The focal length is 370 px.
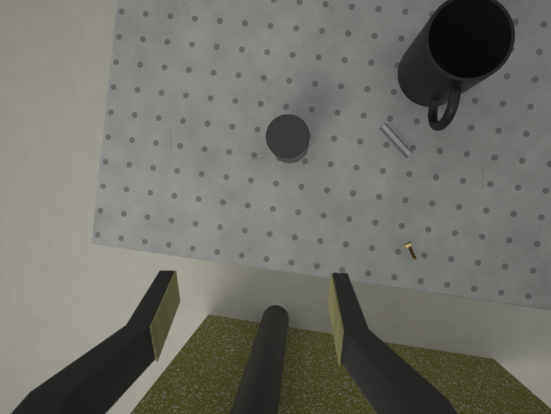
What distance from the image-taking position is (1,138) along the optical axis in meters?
1.299

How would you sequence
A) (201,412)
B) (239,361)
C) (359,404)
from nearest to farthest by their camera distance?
(201,412), (359,404), (239,361)

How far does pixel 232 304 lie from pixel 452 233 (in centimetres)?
94.8

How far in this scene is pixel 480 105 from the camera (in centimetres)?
42.5

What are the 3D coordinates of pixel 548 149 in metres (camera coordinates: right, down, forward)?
(0.314, -0.066, 0.421)

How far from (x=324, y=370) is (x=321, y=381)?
0.062 m

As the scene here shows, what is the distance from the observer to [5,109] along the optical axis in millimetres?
1294

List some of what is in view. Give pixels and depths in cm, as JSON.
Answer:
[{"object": "cylinder", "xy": [287, 138], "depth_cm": 38.2}, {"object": "bolt", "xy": [411, 250], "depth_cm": 43.0}, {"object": "mug", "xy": [458, 51], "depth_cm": 42.1}]

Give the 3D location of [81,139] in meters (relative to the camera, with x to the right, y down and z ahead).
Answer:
(-0.675, -0.235, 1.276)

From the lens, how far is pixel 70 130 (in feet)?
4.194

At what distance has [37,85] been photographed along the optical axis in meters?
1.282

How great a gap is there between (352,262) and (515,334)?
1.068m

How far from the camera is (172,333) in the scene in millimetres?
1276

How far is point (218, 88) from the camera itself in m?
0.448

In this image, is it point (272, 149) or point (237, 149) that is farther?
point (237, 149)

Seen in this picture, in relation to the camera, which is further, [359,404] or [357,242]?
[359,404]

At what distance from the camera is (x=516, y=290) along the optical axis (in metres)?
0.429

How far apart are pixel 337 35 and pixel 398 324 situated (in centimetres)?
103.5
